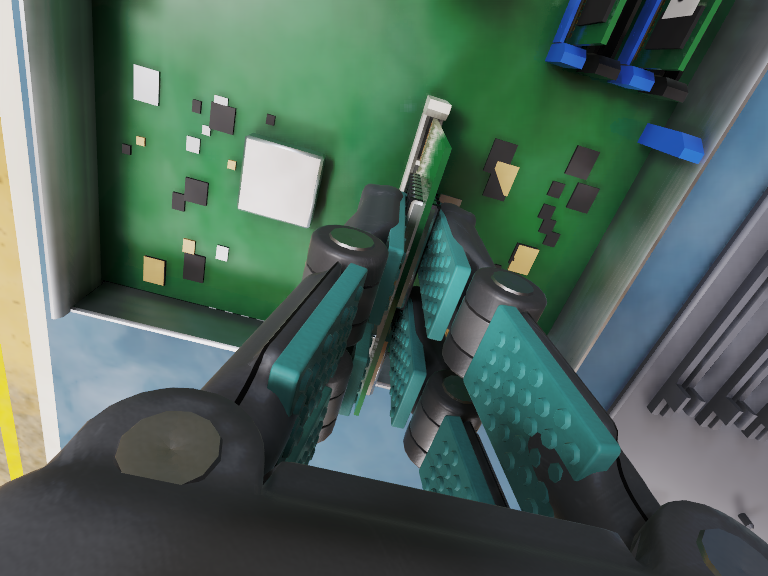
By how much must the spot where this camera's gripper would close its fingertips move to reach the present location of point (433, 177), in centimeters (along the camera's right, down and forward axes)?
(0.9, -2.9, -2.0)

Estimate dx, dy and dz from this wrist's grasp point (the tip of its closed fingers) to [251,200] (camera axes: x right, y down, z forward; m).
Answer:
(-0.056, -0.036, 0.043)

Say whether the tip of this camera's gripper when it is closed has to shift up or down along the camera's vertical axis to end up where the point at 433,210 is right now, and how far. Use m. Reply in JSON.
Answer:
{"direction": "up", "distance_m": 0.022}

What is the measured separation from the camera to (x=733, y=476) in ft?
0.819

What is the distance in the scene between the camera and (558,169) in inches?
6.70

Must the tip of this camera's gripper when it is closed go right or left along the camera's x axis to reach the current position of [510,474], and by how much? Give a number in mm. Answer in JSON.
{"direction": "right", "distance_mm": 17}

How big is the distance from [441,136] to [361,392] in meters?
0.081

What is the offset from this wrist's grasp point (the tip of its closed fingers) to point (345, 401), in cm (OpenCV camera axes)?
(-1.4, 2.8, -1.7)

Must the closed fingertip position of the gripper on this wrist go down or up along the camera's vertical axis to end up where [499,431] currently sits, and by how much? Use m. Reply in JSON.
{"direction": "down", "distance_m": 0.024}

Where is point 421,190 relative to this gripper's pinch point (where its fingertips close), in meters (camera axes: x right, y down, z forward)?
(0.007, -0.029, -0.003)

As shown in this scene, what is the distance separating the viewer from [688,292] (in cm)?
20.2

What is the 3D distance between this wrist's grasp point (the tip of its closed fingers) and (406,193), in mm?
32

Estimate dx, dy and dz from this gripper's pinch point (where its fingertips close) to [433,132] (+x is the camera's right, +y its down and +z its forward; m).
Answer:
(0.012, -0.051, 0.009)

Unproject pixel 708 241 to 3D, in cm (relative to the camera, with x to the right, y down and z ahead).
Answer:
(14.2, -2.0, 19.0)

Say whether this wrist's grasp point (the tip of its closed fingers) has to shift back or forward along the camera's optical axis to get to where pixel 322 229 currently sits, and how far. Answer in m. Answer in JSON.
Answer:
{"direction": "back", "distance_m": 0.042}

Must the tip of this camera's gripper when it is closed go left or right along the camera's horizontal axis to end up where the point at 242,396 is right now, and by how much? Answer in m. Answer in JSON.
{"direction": "left", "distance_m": 0.021}

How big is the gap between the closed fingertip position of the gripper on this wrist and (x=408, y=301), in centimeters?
0.9

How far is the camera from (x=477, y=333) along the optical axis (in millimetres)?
89
